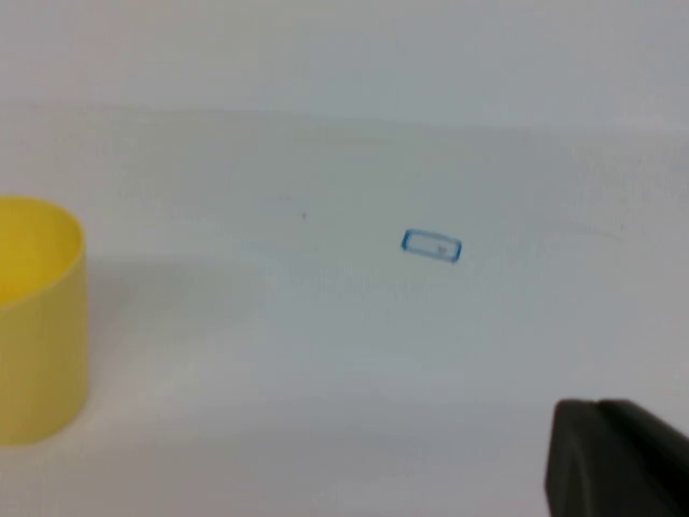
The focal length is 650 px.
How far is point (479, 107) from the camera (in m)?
0.565
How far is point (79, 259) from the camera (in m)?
0.268
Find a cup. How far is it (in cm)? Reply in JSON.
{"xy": [37, 323], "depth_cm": 25.6}
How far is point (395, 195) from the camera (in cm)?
48.4
